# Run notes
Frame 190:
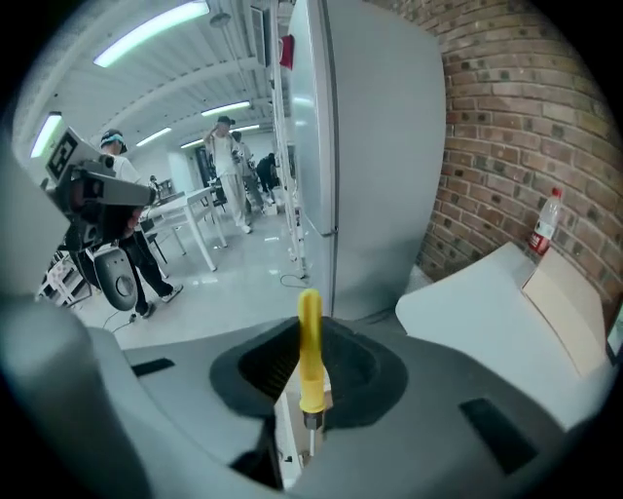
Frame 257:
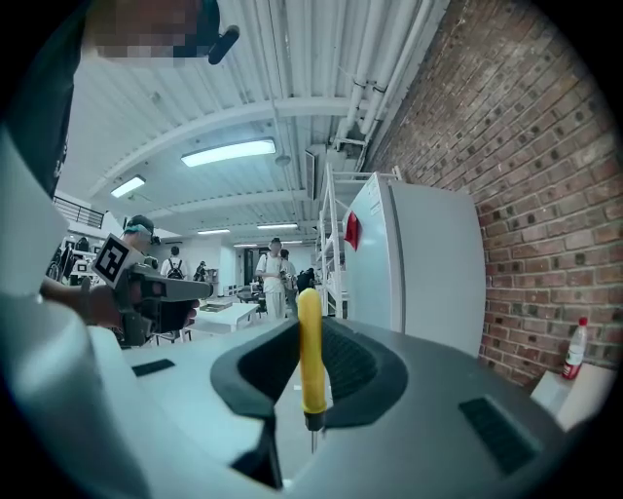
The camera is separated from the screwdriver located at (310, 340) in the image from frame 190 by 10.2 cm.
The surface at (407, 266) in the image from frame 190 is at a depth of 73.3 cm.
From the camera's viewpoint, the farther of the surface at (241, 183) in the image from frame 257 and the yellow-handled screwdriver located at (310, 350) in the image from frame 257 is the surface at (241, 183) in the image from frame 257.
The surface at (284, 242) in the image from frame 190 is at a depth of 176.5 cm.
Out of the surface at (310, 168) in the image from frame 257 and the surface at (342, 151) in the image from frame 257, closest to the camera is the surface at (342, 151) in the image from frame 257.
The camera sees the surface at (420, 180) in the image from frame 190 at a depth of 46.7 cm.
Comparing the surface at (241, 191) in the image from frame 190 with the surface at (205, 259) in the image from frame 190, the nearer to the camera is the surface at (205, 259) in the image from frame 190.
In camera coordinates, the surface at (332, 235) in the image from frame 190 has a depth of 49.5 cm.
